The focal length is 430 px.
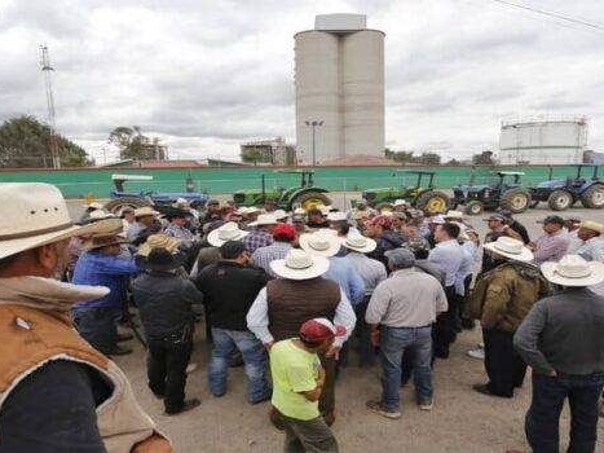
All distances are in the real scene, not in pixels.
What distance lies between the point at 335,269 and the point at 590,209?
18.7 meters

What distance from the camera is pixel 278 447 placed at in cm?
339

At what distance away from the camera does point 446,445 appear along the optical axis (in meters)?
3.43

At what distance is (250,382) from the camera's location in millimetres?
4042

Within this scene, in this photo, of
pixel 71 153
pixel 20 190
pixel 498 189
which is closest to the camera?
pixel 20 190

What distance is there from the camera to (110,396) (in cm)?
119

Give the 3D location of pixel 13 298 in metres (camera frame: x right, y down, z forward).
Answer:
(-0.74, 0.18, 1.08)

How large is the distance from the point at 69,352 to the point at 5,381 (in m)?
0.14

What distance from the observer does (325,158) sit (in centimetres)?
5285

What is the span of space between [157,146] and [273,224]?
3849 cm

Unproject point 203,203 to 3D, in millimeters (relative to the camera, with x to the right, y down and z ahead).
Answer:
(-3357, -777, 14482)

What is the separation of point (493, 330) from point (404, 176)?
96.8ft

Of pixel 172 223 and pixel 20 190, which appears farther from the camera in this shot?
pixel 172 223

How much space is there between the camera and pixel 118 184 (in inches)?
525

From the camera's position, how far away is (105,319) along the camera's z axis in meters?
4.44

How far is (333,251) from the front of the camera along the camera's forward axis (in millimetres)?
4371

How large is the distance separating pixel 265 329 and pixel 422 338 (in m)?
1.38

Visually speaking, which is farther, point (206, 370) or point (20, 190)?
point (206, 370)

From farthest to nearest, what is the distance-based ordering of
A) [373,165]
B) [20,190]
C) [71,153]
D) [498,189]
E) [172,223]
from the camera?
[71,153]
[373,165]
[498,189]
[172,223]
[20,190]

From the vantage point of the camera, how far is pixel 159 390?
4041 millimetres

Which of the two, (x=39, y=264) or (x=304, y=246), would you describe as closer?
(x=39, y=264)

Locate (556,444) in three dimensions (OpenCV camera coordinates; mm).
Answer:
(1810, 1548, 3069)

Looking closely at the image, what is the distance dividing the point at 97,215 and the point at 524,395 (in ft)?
19.7
